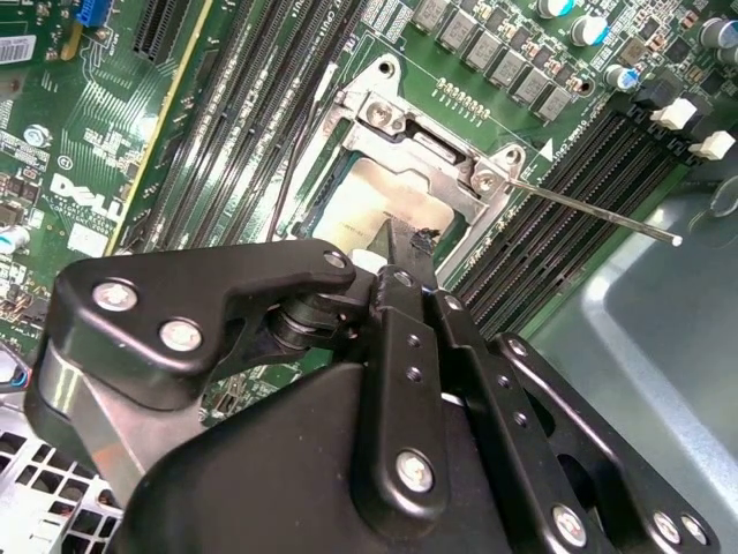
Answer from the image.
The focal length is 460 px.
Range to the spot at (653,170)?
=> Roughly 16.8 centimeters from the viewpoint.
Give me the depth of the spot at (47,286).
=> It's roughly 19.0 centimeters from the lens.
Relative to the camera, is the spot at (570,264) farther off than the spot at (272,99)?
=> Yep
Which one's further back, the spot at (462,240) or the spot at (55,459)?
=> It's the spot at (55,459).
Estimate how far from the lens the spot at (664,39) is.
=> It's about 15.0 centimeters away.
